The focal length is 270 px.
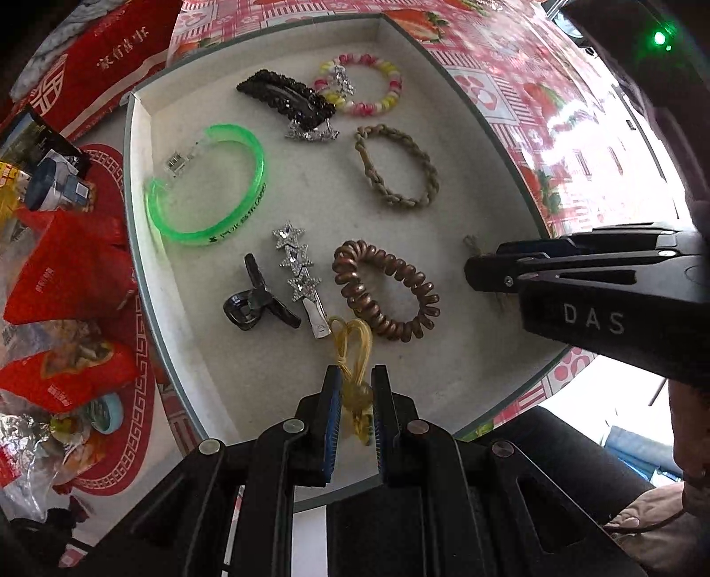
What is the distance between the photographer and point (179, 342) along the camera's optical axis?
0.12 meters

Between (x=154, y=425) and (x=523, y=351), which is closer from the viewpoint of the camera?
(x=523, y=351)

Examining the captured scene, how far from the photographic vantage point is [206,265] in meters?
0.13

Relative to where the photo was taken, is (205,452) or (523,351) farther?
(523,351)

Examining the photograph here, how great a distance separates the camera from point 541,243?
0.12 m

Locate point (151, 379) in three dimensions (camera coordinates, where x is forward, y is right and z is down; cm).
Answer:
(30.7, -30.3, 11.2)

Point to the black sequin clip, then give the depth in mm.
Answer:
(284, 100), 136 mm

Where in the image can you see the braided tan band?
[395,167]

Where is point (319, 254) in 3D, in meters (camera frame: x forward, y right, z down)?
(0.141, -0.020, -0.025)

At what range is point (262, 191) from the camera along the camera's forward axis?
0.444 ft

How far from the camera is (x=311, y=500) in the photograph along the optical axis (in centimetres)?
10.7

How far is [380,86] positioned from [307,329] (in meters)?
0.17

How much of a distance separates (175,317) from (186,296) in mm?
16

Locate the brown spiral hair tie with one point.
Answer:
(386,291)

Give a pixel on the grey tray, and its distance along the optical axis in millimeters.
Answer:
(147, 249), 110 millimeters

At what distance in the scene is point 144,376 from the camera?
1.000ft

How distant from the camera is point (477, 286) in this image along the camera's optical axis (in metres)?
0.14

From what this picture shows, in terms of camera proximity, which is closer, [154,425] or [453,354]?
[453,354]

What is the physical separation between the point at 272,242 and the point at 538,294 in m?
0.12

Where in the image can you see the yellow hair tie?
(353, 351)

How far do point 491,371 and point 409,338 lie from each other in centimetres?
6.3

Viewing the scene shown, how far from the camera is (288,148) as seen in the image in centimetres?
14.1

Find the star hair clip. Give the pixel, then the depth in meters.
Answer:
(298, 271), 0.134 meters
